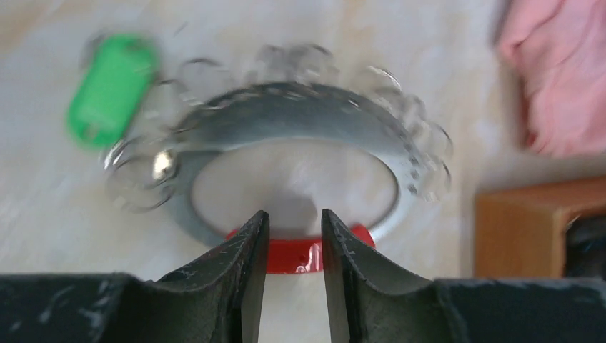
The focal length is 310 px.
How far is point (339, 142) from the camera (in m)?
0.159
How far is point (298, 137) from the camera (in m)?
0.152
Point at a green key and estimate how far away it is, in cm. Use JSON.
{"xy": [123, 71], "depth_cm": 12.3}
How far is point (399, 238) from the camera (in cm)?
17.6
